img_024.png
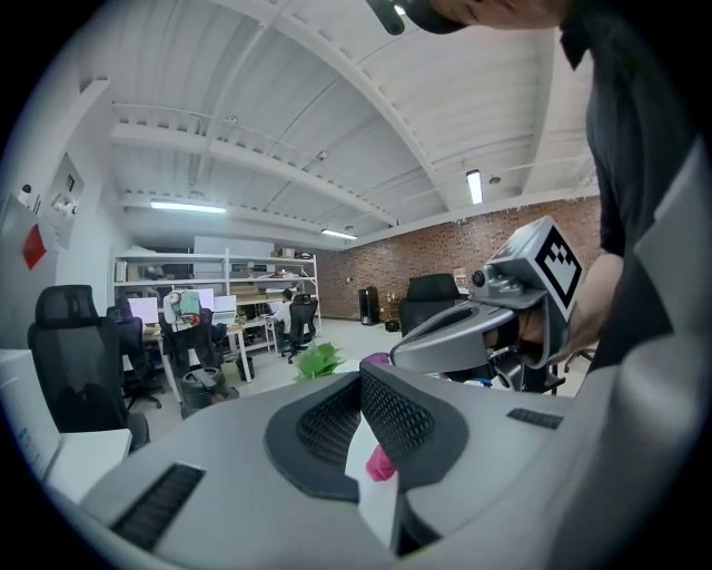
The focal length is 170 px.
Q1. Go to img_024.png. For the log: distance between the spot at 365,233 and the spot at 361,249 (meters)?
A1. 0.56 metres

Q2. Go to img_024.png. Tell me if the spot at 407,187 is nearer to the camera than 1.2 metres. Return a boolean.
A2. False

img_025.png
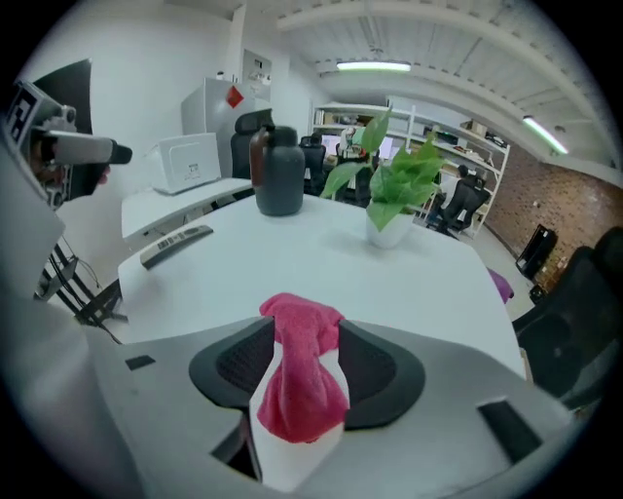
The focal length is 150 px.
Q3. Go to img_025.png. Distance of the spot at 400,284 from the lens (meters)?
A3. 0.22 metres

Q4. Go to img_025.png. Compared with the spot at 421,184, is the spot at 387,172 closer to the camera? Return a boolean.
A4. False

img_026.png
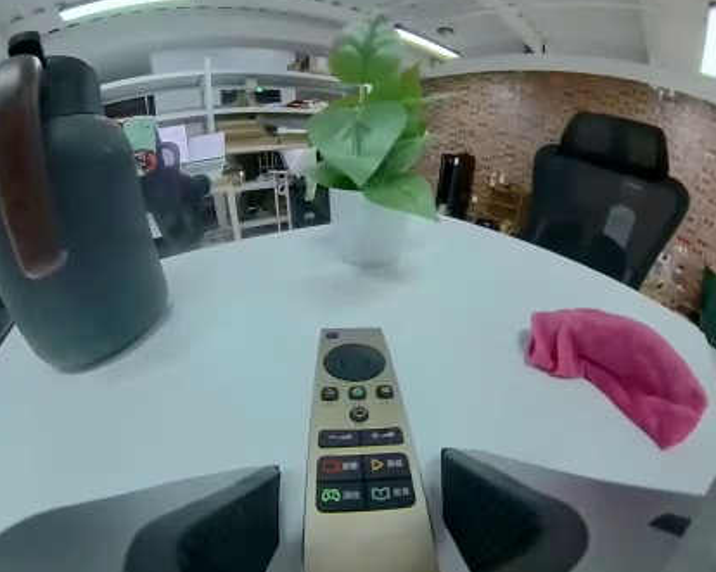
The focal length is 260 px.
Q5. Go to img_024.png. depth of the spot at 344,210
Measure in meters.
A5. 3.75 metres

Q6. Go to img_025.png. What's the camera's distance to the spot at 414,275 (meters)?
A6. 0.24 metres

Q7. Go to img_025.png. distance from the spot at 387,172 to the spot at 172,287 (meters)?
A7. 0.42 metres

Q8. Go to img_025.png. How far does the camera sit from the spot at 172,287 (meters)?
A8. 0.18 metres

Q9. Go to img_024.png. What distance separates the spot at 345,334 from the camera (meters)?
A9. 3.94 metres

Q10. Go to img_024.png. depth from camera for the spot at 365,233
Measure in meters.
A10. 5.32 metres

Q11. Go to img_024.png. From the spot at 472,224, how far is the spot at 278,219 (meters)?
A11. 4.59 metres

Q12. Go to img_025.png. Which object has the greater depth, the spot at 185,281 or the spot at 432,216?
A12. The spot at 432,216

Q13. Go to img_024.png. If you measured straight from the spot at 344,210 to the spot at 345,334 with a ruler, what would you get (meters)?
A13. 2.95 metres

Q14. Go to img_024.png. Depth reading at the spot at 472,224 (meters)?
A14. 3.55 metres

